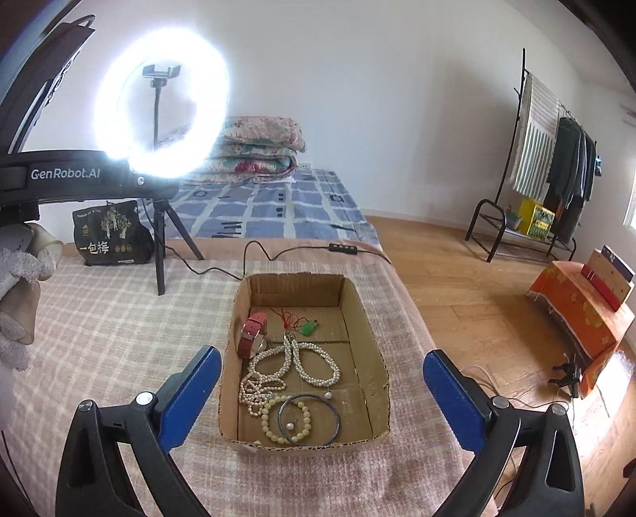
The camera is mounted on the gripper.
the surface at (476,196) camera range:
170.5 cm
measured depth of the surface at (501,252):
159.2 cm
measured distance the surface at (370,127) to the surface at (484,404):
169.9 cm
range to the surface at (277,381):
29.0 cm
